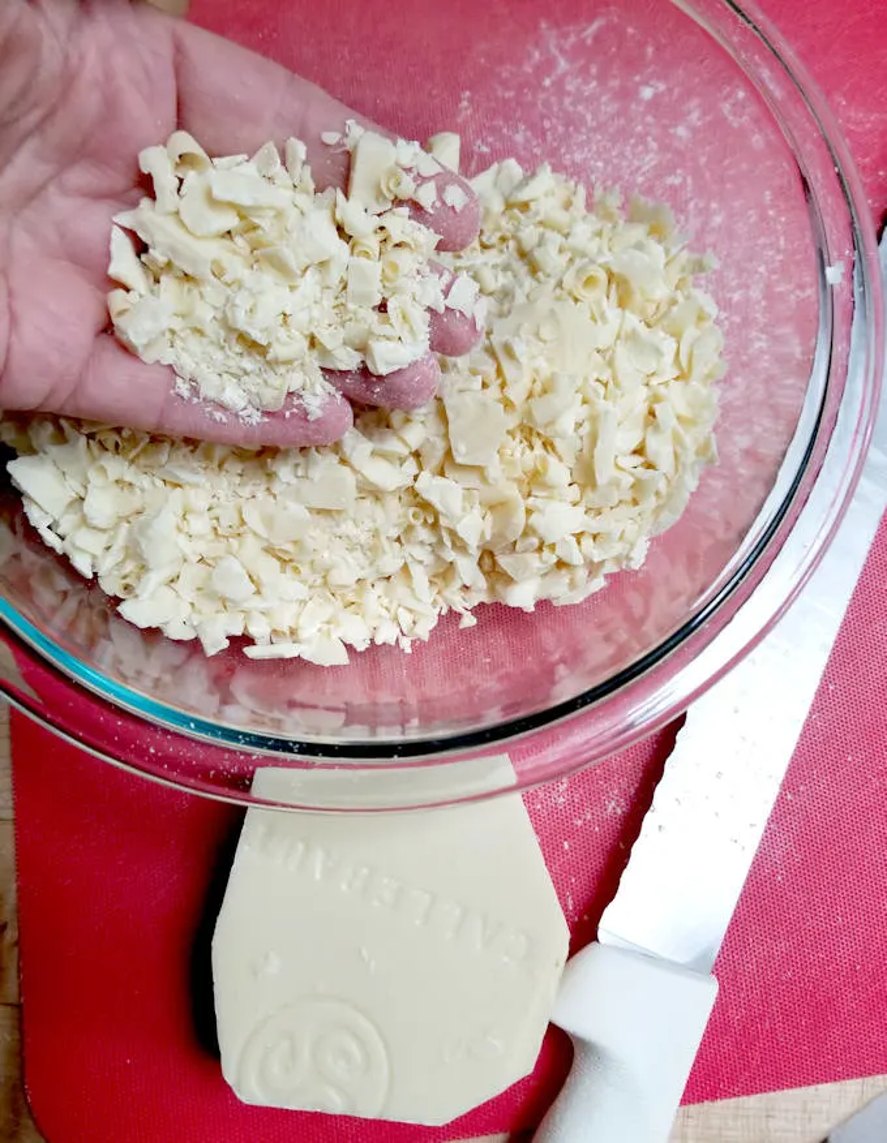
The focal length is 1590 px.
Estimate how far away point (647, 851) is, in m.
0.50
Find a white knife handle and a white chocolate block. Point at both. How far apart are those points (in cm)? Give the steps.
White knife handle: at (626, 1044), depth ≈ 48.9 cm
White chocolate block: at (385, 957), depth ≈ 48.6 cm
Gap in the image plane ≈ 7.9 cm
Depth gap = 48.9 - 48.6 = 0.3 cm
Straight-line distance = √(gap in the image plane² + depth gap²) = √(7.9² + 0.3²) = 7.9 cm
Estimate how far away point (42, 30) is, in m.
0.42
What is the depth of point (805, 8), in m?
0.51
